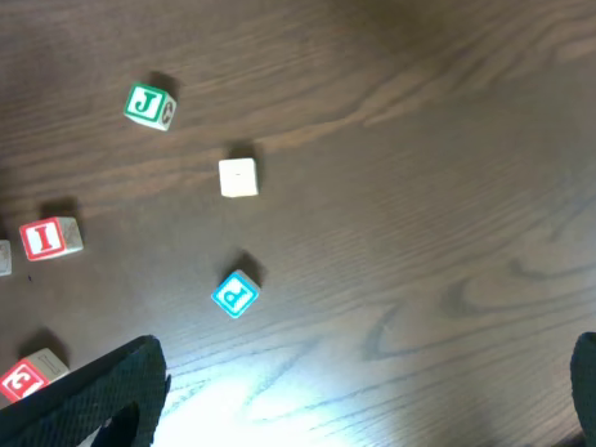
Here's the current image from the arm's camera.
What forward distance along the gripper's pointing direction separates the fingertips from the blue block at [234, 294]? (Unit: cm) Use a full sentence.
The axial distance from the jaws to the blue block at [234, 294] is 23.1 cm.
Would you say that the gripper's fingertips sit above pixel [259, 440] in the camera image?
Yes.
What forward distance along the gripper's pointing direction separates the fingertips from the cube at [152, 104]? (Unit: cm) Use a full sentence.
The axial distance from the jaws to the cube at [152, 104] is 29.5 cm.
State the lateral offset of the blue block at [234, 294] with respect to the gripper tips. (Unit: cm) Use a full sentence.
Lining my fingers up with the blue block at [234, 294] takes a sideways move of 11.3 cm left.
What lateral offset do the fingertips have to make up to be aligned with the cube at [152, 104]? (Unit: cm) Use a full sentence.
The lateral shift required before the jaws line up with the cube at [152, 104] is 18.4 cm left.
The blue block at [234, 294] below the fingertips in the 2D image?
No.
